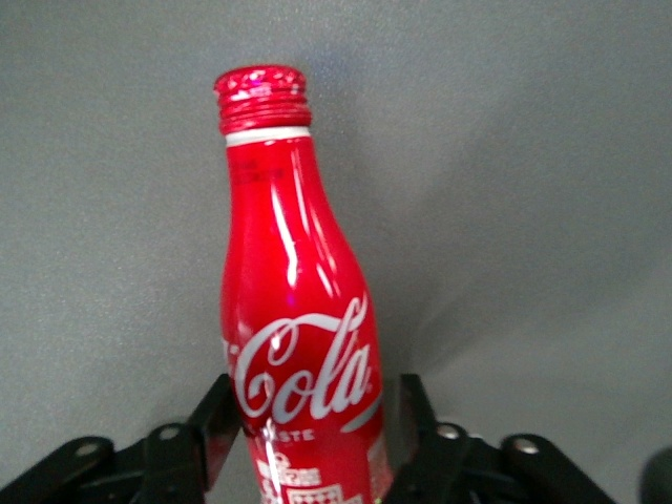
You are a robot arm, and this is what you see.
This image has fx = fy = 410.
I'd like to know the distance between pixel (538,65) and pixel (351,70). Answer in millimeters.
Roughly 69 mm.

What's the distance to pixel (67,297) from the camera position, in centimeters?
The depth is 15.3 cm.

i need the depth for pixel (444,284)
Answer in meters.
0.159 m.

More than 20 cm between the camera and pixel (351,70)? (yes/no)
no

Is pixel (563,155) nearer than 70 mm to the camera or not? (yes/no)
no

